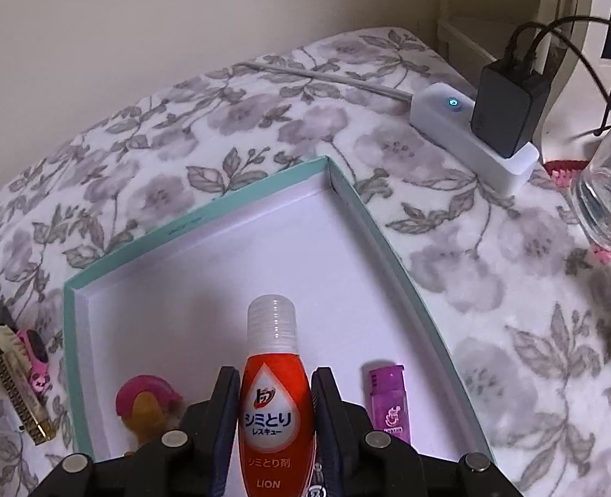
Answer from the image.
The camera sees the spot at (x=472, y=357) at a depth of 0.178 metres.
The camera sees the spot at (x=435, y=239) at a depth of 0.222 metres.
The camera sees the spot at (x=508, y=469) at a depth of 0.139 metres.
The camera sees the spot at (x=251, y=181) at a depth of 0.272 metres.
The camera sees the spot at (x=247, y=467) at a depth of 0.093 metres.
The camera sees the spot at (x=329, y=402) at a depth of 0.092 metres.
